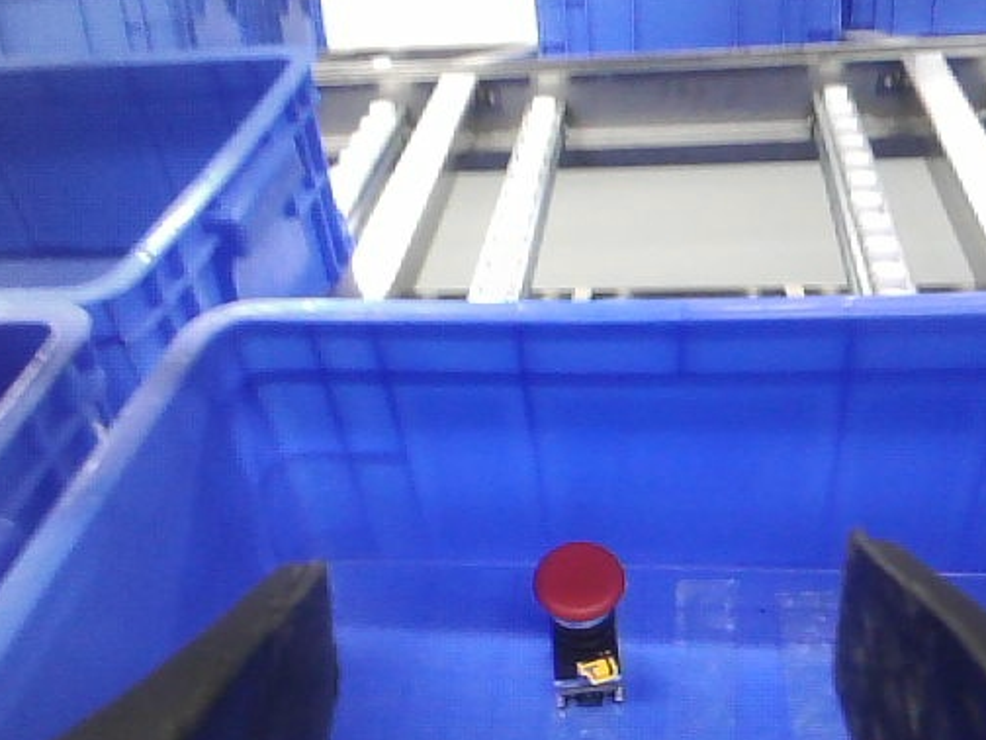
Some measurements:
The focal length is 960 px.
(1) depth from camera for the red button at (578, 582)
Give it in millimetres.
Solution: 396 mm
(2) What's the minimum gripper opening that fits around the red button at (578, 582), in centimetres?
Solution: 3.7 cm
